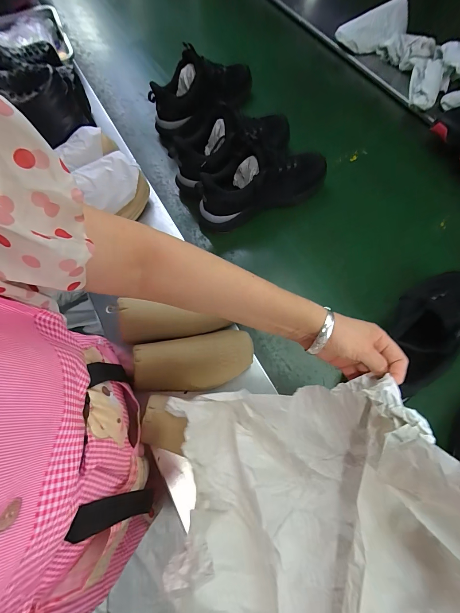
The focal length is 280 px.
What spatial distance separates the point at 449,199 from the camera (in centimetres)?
67.8

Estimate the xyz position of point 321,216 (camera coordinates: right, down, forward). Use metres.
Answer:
(0.216, -0.211, 0.667)

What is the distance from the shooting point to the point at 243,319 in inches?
12.75

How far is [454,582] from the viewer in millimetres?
207

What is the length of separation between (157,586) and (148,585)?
0.090 ft

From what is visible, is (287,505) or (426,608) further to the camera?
(287,505)

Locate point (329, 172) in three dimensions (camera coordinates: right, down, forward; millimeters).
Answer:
(244, -327, 693)

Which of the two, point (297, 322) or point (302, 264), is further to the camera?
point (302, 264)

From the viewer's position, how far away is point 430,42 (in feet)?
2.56

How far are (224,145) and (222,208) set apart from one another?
141mm

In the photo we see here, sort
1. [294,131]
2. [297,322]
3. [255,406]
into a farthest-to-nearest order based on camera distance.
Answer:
[294,131] → [255,406] → [297,322]

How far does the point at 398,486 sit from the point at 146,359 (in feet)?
1.15

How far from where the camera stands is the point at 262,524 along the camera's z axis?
32.9 centimetres

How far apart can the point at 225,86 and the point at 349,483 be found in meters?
0.94

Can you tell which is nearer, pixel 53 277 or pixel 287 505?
pixel 53 277

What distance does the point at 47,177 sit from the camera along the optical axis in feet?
0.58

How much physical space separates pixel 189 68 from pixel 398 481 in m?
0.92

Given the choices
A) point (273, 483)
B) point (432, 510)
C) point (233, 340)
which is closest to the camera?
point (432, 510)

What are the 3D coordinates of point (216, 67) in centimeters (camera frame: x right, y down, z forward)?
(-3.4, -57.8, 68.8)

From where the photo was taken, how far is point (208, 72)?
70.5cm

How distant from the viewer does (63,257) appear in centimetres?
18.0

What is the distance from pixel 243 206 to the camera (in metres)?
0.63

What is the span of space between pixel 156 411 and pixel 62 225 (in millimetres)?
300
